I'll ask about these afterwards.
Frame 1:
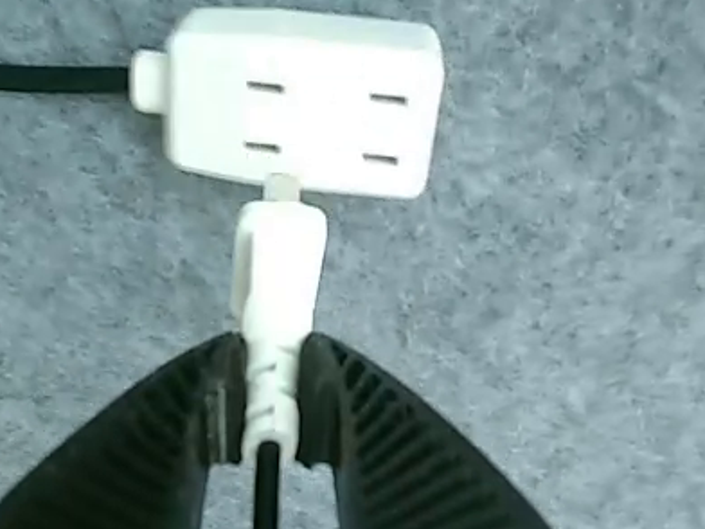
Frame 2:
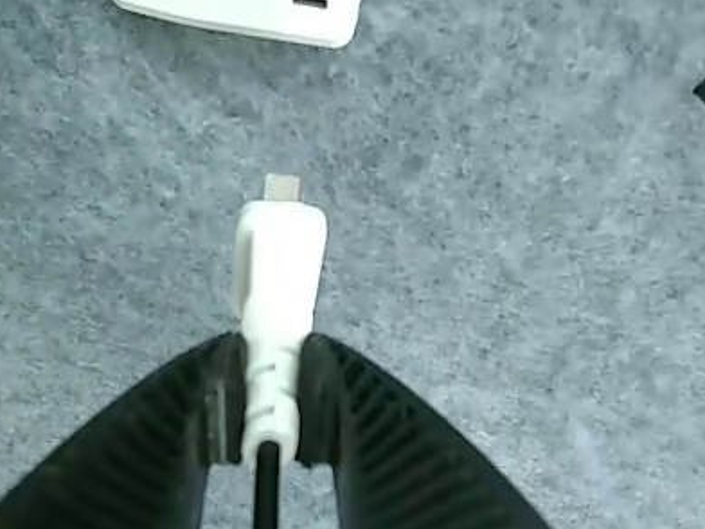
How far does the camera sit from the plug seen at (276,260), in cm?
13.4 centimetres

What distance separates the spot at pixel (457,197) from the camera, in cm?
20.6 centimetres

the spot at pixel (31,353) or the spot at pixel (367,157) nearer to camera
the spot at pixel (367,157)

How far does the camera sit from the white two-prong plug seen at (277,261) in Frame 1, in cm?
13.3 centimetres

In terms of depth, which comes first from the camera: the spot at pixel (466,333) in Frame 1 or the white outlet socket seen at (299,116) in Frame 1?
the white outlet socket seen at (299,116) in Frame 1

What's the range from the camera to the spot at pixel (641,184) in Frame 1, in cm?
18.3 centimetres

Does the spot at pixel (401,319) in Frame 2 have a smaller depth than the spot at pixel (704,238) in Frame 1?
nope

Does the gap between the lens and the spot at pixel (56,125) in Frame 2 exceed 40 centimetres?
nope

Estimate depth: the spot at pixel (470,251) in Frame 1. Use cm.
19.3 centimetres

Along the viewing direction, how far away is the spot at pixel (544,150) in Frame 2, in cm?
19.8 centimetres

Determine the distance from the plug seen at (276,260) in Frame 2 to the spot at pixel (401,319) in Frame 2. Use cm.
9.7 centimetres

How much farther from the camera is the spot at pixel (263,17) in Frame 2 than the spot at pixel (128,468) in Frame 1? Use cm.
7.0 centimetres

